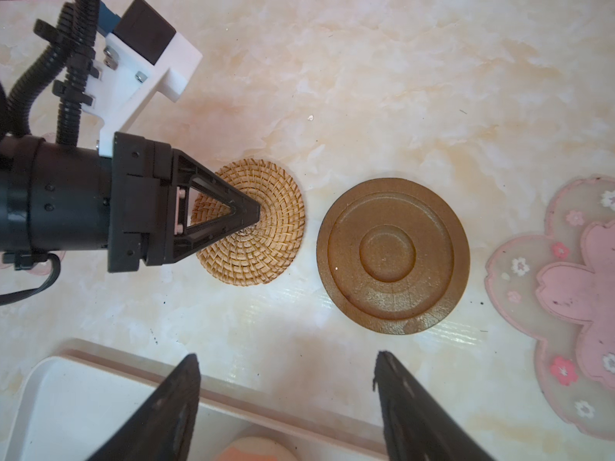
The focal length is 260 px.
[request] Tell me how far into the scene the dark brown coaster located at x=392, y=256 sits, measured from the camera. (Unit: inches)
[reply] 8.1 in
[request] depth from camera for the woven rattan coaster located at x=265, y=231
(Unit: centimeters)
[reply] 22.0 cm
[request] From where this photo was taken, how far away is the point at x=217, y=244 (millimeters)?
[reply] 225 mm
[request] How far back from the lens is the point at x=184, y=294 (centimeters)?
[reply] 22.5 cm
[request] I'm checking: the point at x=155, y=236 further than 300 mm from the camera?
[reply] nope
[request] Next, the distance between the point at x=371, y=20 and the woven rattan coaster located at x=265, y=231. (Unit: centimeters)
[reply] 21.5 cm
